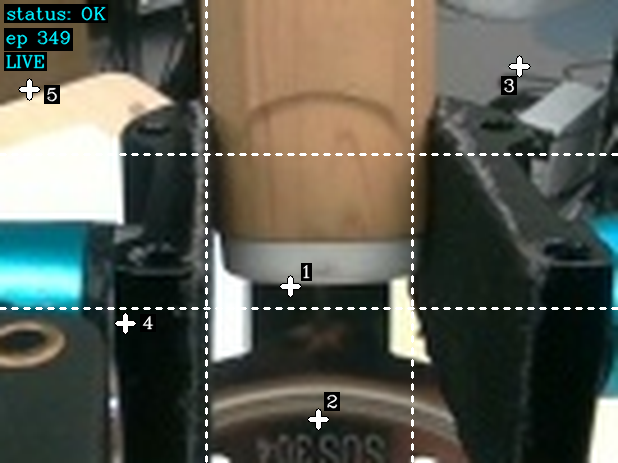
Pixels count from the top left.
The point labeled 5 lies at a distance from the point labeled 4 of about 226 centimeters.
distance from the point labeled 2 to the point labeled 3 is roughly 228 centimeters
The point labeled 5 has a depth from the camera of 222 centimeters.
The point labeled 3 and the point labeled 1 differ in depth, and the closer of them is the point labeled 1.
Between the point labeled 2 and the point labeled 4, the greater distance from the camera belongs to the point labeled 2.
